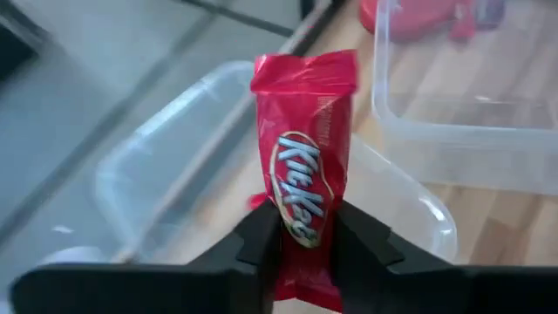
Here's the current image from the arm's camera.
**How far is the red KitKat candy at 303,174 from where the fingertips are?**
roughly 0.031 metres

